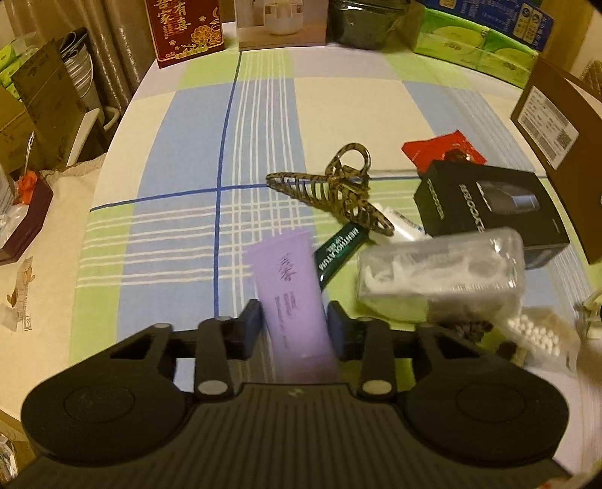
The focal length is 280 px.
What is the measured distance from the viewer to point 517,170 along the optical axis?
18.3 cm

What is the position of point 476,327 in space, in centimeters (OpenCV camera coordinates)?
(10.5, 5.1, 13.3)

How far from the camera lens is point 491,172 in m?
0.179

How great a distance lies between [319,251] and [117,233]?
0.530ft

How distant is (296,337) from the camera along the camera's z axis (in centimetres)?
13.4

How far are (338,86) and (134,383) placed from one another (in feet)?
1.096

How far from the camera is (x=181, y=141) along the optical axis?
0.244 m

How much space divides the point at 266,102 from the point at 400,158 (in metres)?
0.151

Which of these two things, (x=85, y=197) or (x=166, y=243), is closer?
(x=166, y=243)

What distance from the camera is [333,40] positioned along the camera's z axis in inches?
14.52

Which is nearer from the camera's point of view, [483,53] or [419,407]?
[419,407]

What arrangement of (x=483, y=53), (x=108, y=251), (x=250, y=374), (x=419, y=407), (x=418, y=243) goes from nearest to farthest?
1. (x=419, y=407)
2. (x=418, y=243)
3. (x=250, y=374)
4. (x=108, y=251)
5. (x=483, y=53)

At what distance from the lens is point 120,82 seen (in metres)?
1.029

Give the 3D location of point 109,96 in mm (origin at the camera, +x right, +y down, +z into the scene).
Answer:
(-960, -739, 1073)

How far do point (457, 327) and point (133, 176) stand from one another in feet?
0.915

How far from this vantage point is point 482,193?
167mm

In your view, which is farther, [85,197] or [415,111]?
[85,197]

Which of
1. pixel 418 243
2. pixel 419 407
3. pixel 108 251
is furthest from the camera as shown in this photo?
pixel 108 251

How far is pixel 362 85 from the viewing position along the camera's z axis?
298 millimetres

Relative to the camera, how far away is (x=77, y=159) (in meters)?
0.722

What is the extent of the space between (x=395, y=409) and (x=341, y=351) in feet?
0.158

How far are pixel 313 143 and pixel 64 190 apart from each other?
72.9 cm

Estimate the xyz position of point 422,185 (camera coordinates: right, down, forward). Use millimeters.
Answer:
(98, -43, 200)
